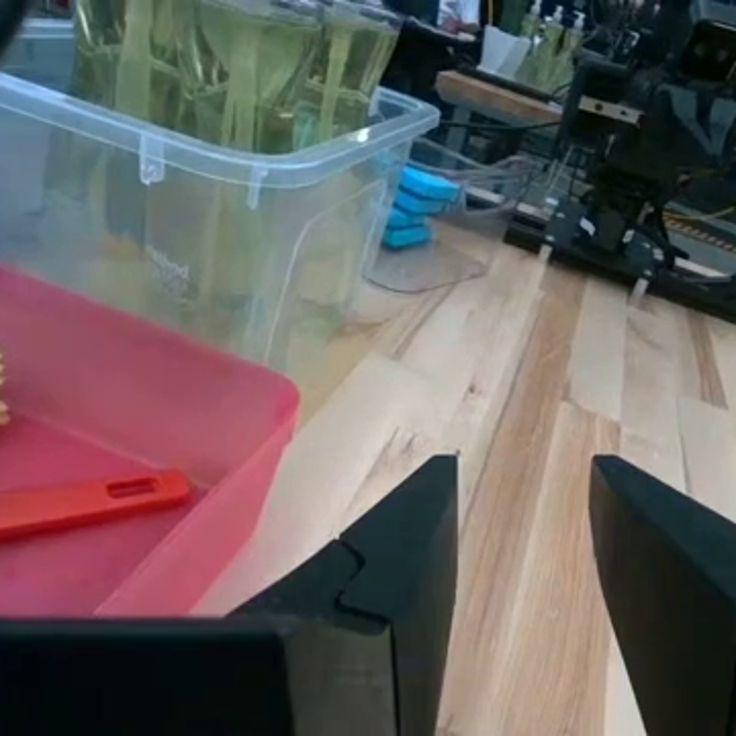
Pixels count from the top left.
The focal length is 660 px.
Along the approach direction, how far must the gripper still advance to reach the red handle at (11, 514), in m? Format: JSON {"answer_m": 0.123}
What's the end-effector-frame vertical offset between the gripper's line and the red handle at (11, 514), in m? Format: JSON Count up as positive. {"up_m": -0.082}
What lateral offset do the fingertips have to make up to be aligned with the red handle at (11, 514), in m? Format: JSON Use signs: + is right. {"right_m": -0.187}
